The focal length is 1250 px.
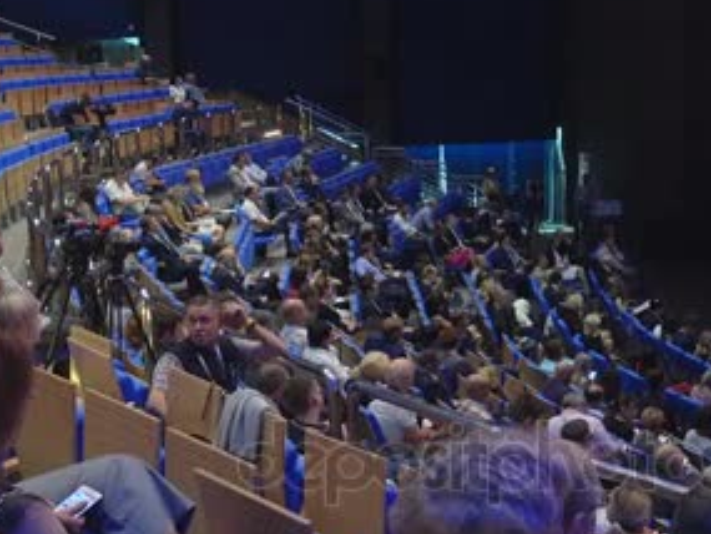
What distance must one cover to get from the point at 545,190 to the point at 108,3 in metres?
7.10

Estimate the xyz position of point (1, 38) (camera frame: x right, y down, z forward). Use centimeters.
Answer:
(-454, -294, 1680)

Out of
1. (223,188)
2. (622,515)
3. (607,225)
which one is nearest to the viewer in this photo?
(622,515)

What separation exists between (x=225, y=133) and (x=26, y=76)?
2.53m

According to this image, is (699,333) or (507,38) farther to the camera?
(507,38)

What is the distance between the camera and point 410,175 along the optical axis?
17.9m

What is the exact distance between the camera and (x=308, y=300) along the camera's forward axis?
723 cm

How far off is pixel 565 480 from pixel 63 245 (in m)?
3.79

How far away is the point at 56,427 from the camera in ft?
10.8

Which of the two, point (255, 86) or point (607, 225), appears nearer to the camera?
point (607, 225)

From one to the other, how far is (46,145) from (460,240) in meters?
4.05

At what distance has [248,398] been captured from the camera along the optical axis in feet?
12.3

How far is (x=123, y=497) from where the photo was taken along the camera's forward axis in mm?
2231

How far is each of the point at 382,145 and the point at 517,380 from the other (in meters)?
12.2

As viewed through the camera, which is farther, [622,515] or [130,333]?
[130,333]

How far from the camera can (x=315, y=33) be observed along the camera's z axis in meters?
19.2

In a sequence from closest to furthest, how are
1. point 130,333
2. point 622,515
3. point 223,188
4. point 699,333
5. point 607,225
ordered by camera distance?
1. point 622,515
2. point 130,333
3. point 699,333
4. point 223,188
5. point 607,225

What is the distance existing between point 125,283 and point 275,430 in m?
2.31

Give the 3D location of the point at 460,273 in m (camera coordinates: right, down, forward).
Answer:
(0.93, 0.05, 11.01)

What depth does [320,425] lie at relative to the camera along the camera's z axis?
4172 mm

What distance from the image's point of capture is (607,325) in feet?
35.6

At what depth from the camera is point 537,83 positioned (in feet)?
63.3

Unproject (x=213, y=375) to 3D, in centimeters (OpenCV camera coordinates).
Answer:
(-52, 40, 464)
